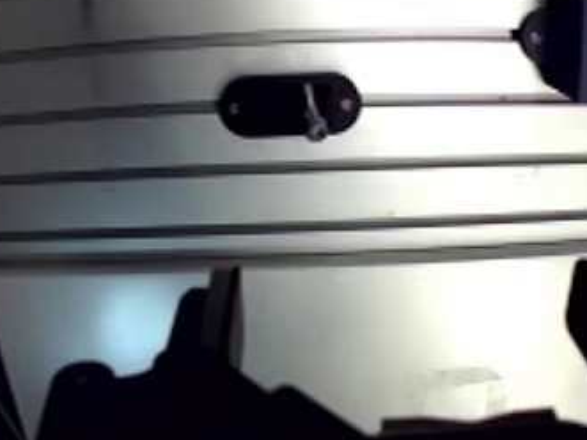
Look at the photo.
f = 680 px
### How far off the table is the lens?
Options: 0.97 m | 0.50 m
0.50 m

